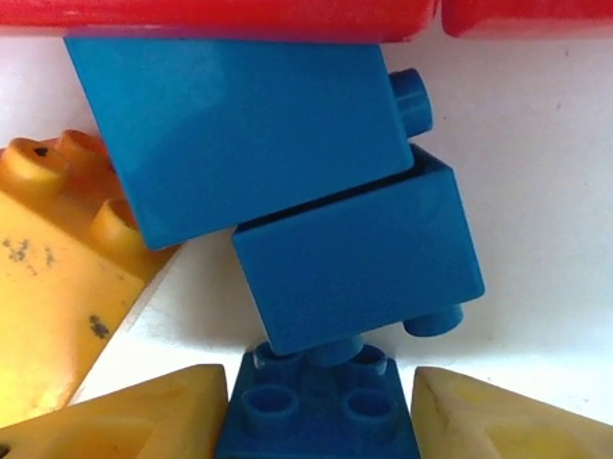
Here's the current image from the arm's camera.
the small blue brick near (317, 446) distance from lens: 8.1 cm.
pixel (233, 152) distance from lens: 7.1 cm.
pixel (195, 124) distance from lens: 7.0 cm.
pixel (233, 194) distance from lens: 7.3 cm.
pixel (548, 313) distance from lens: 10.8 cm.
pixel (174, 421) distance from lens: 7.2 cm.
